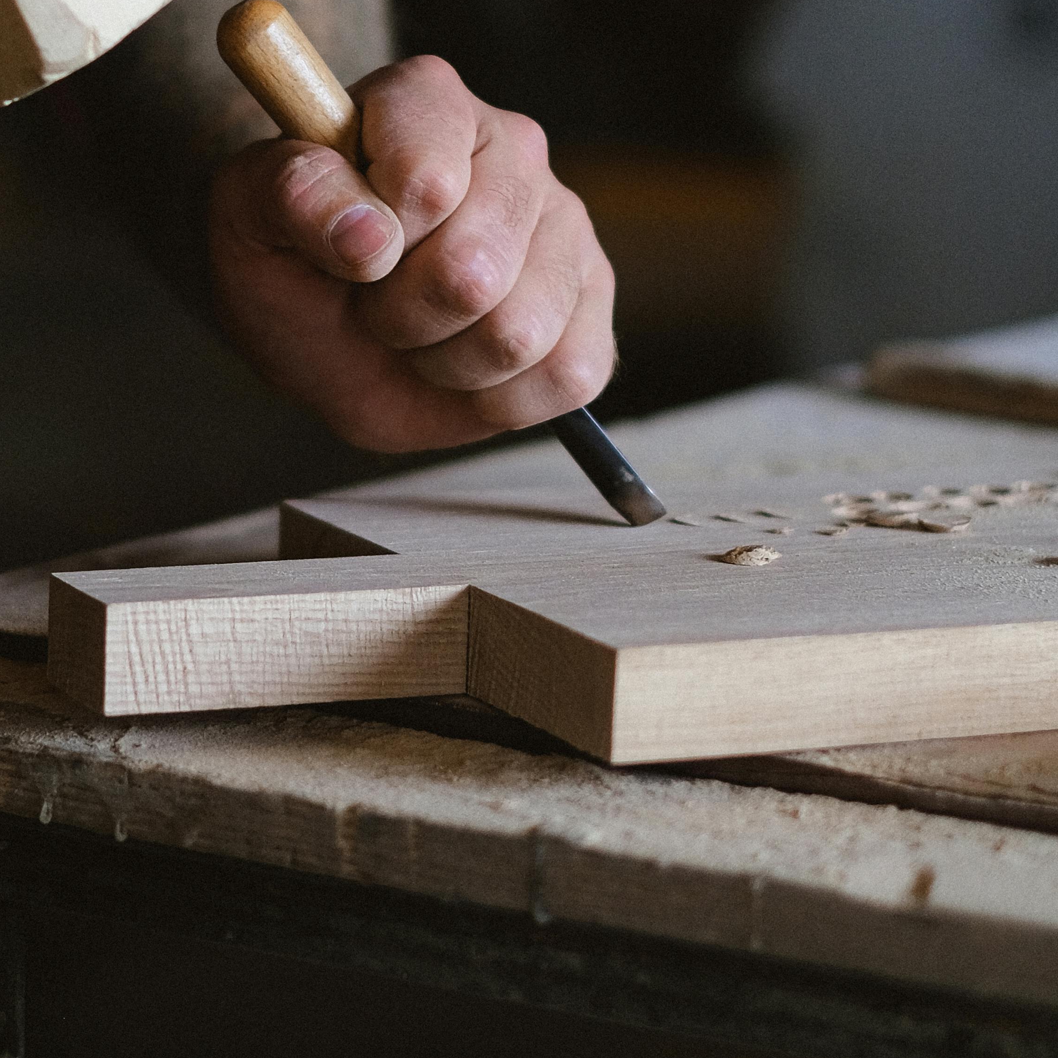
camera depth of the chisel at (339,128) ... 1.104m
